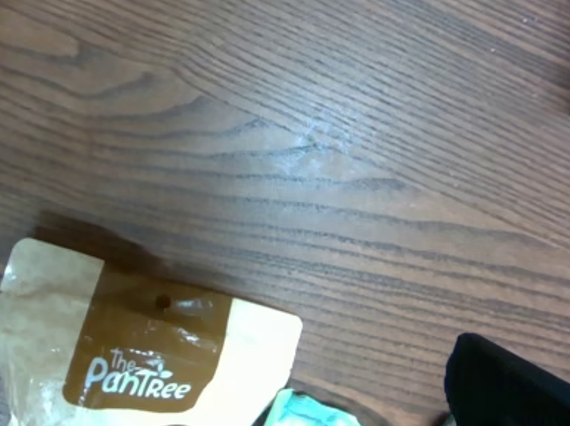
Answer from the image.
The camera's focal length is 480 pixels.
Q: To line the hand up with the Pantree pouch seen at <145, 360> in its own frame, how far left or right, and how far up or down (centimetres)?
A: Move the gripper 3.2 cm left and 10.3 cm down.
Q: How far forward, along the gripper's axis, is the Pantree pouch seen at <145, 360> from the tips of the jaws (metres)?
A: Close to 0.097 m.
